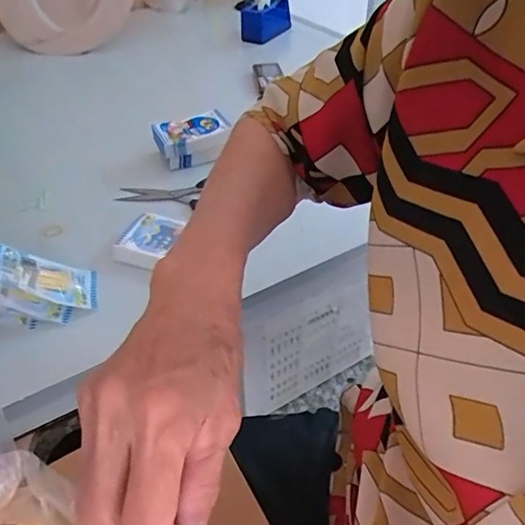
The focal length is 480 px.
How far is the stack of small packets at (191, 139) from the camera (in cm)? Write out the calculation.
Edge pixels: (155, 143), (231, 125)
True size ≈ 11.7 cm
Size in pixels = sqrt((231 - 155)^2 + (143 - 125)^2) = 78 px
Depth = focal length * true size / size in pixels = 480 * 11.7 / 78 = 72.0 cm
